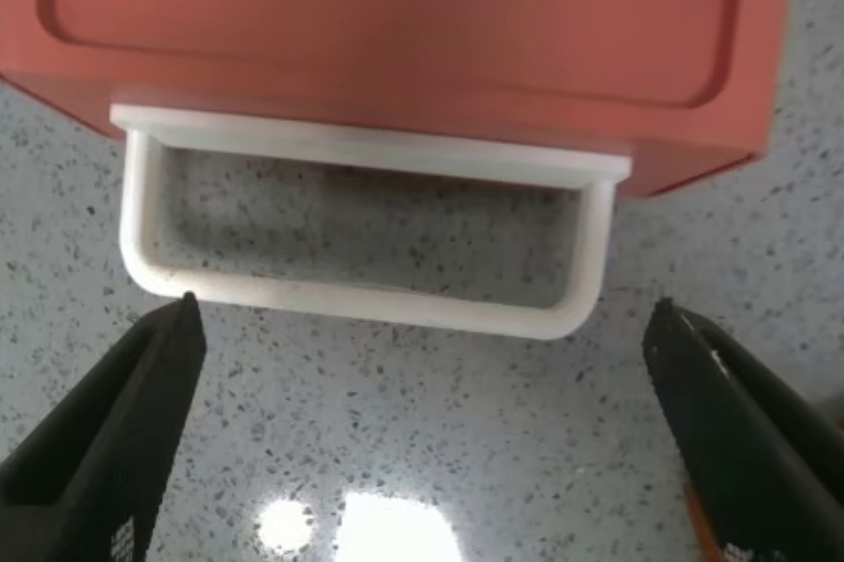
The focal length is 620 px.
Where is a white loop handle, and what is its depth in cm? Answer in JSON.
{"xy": [378, 149], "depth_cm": 17.6}
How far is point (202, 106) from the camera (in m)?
0.166
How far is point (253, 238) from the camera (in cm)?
23.2
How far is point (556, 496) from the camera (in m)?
0.236
